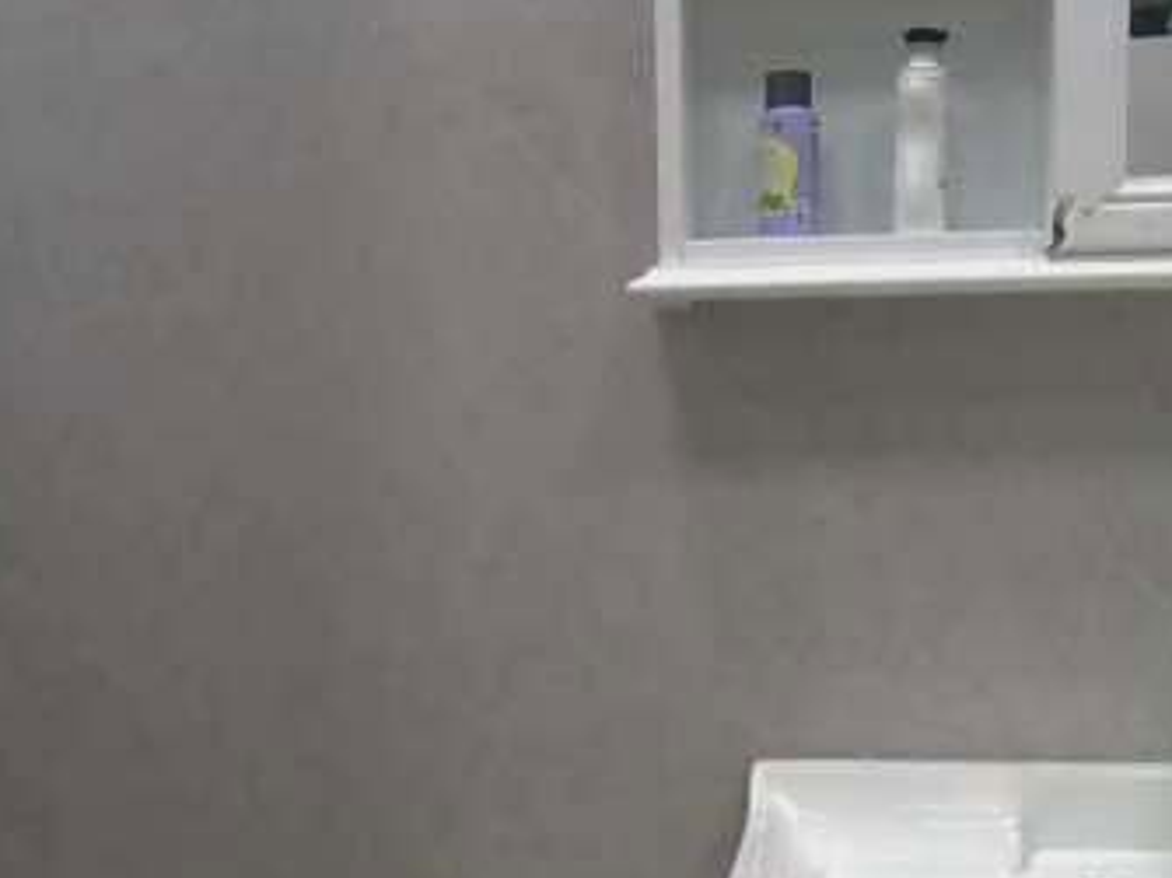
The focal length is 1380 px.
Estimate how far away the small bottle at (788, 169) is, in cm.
93.7
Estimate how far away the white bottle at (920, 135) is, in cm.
92.5
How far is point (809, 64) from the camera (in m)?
0.98
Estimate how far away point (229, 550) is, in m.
1.08
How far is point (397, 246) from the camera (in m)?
1.04
